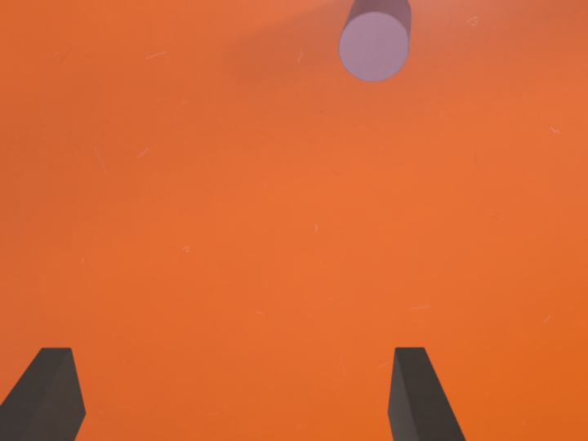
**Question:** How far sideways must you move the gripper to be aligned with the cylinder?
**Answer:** 49 mm right

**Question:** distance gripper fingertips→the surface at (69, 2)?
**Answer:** 283 mm

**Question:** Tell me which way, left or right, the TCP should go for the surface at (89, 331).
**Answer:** left

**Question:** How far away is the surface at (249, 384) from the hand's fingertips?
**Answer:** 398 mm

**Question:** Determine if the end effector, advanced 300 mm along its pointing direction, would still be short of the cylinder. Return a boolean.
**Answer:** false

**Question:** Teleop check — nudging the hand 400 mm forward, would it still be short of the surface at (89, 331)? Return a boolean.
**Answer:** false

